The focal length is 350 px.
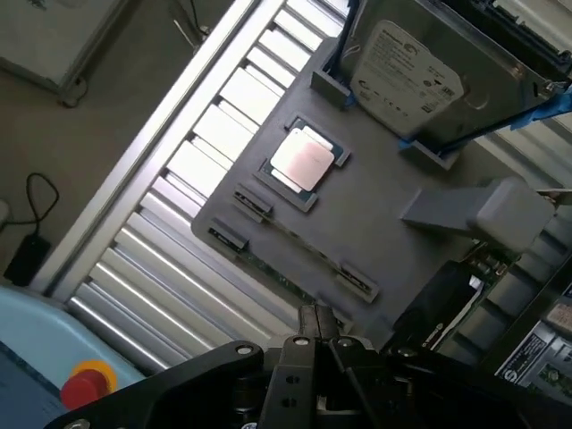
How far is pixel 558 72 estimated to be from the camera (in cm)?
15.0

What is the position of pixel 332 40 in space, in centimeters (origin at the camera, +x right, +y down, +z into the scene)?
(4.0, -15.3, 30.0)

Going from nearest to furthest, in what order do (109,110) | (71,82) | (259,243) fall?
(259,243) → (71,82) → (109,110)

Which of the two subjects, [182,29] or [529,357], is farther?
[182,29]

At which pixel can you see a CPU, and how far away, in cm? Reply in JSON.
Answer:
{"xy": [304, 161], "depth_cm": 28.8}

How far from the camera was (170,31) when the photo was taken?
115.2 cm

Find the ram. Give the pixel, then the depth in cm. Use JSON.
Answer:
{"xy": [281, 278], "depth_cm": 30.8}

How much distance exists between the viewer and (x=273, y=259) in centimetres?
30.6

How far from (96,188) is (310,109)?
1113mm

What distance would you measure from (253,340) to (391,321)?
4.87 inches

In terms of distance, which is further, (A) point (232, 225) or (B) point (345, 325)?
(A) point (232, 225)

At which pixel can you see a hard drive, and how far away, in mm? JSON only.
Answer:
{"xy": [407, 75], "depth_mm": 208}

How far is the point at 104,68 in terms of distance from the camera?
116.7 centimetres

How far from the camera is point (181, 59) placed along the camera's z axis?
1.152 meters

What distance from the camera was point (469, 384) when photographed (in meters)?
0.088

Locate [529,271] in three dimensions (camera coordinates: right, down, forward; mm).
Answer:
(218, 47, 310)

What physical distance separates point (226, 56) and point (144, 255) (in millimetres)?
192

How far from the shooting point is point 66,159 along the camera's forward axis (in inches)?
46.82

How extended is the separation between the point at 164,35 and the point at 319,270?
1.153 m

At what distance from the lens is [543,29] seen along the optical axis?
0.302 meters
